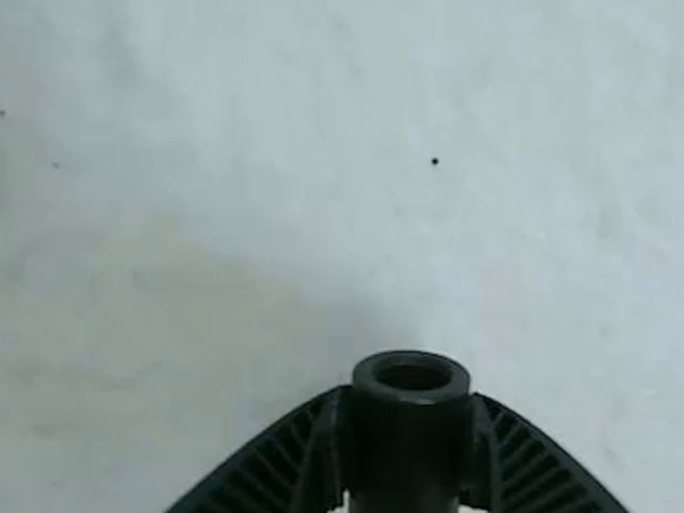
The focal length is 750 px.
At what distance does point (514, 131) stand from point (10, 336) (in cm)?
9.8

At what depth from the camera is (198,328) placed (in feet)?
0.47

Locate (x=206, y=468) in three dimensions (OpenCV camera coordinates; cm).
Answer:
(-2.6, 4.1, 14.6)

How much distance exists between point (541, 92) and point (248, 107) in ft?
0.17

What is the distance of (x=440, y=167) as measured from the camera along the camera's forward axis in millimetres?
133

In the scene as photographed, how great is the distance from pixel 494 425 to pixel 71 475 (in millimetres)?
84

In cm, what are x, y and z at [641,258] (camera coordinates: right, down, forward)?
(5.4, 0.0, 13.3)

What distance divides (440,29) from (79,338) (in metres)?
0.09

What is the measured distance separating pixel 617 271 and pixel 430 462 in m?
0.05

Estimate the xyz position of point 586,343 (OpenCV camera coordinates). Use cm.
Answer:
(4.6, 1.6, 13.7)

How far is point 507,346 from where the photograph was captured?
13.8cm

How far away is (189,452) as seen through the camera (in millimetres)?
146

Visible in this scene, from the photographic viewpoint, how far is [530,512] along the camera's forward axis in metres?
0.09

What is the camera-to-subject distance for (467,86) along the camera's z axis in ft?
0.43

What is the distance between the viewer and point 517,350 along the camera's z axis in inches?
5.43

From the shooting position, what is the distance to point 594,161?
0.13 metres

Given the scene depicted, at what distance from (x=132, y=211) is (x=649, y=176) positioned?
0.301 ft

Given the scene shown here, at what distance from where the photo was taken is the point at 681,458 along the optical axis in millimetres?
139
